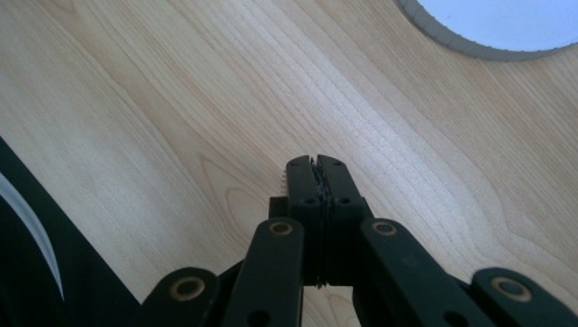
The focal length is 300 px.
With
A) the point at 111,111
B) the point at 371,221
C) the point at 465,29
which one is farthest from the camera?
the point at 111,111

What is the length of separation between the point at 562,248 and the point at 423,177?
3.99 inches

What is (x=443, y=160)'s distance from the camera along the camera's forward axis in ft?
0.65

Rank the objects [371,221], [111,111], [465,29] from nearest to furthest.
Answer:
1. [371,221]
2. [465,29]
3. [111,111]

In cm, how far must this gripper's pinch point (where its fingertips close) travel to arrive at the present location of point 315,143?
9.4

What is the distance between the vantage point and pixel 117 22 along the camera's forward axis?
211 mm

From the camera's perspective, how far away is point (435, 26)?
7.59 inches

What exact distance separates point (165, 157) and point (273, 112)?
0.08 metres

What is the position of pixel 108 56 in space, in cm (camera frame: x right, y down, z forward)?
(-12.9, -7.7, 21.1)

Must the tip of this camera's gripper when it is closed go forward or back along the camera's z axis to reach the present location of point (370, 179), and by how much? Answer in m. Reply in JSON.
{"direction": "forward", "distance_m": 0.089}

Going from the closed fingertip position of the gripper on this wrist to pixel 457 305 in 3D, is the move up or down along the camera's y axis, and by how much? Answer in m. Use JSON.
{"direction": "down", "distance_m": 0.017}

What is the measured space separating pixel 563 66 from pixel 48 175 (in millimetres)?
364

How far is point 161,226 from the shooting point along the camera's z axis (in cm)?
20.7

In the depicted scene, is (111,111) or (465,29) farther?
(111,111)

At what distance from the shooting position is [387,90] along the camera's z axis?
0.662 feet

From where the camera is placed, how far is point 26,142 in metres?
0.21

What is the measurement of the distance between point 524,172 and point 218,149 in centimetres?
20.7

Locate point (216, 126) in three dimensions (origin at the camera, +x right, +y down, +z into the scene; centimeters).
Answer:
(-5.0, -2.6, 20.6)

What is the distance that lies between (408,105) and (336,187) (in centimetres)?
13.7

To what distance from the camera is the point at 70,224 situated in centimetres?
21.2

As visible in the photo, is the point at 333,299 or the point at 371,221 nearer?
the point at 371,221

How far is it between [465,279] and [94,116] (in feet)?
0.92

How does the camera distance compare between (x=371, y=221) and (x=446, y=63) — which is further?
(x=446, y=63)

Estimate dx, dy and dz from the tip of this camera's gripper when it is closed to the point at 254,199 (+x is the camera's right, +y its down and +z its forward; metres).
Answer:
(-0.032, 0.019, 0.092)

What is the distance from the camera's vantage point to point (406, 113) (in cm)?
20.1

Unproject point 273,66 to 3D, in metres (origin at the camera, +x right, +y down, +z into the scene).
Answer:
(-0.011, -0.067, 0.206)

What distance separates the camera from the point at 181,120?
0.682ft
